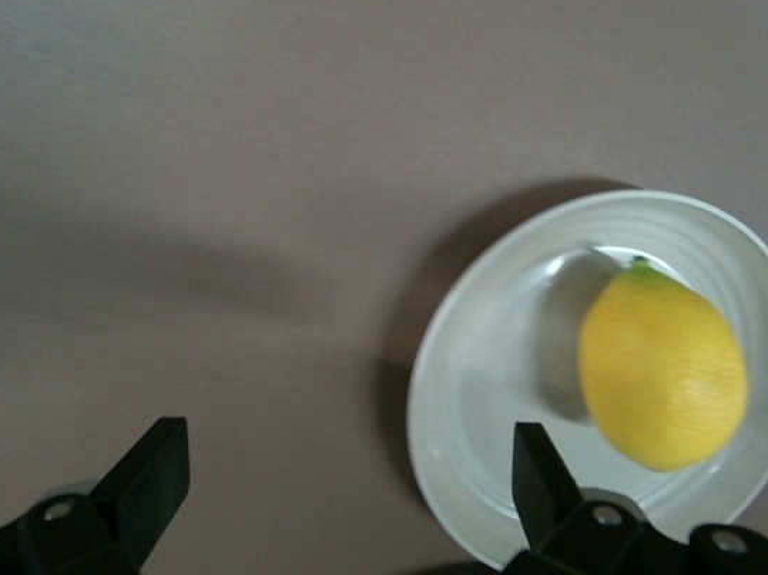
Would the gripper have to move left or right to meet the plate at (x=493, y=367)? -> right
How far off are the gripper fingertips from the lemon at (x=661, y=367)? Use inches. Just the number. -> 4.8
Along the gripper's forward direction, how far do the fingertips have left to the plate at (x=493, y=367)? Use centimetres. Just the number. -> 9.4
